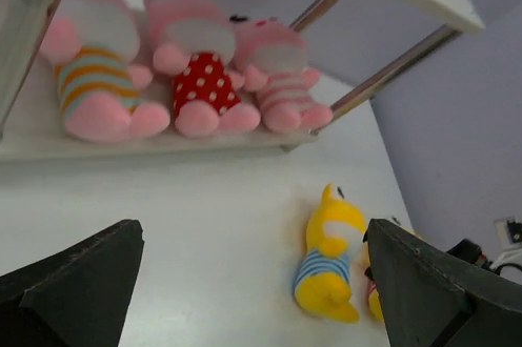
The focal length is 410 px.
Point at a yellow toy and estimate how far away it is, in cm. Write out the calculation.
Position in the image: (336, 227)
Edges: (324, 316), (335, 186)
Span in pixels = sqrt((335 - 324)^2 + (316 - 186)^2) = 130 px
Physical span ≈ 19.9 cm
Distance = focal length * physical span / span in pixels = 410 * 19.9 / 130 = 62.8 cm
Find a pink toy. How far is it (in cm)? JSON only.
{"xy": [191, 34], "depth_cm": 45.4}
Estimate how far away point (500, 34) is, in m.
0.85
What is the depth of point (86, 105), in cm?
34.3
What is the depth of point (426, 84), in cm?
96.5
